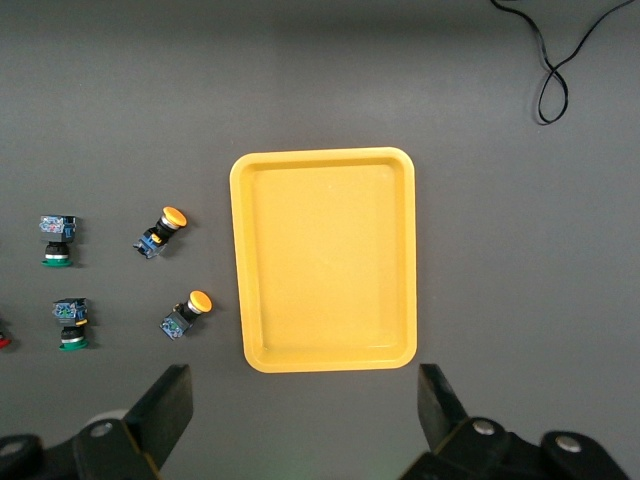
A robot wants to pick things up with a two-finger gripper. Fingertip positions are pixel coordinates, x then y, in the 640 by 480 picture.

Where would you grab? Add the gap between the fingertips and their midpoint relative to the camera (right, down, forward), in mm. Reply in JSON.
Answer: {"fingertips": [[175, 298], [201, 325]], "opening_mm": 59, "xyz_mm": [-213, 112, 613]}

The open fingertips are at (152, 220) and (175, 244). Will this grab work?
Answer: Yes

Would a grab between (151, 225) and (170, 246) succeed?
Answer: Yes

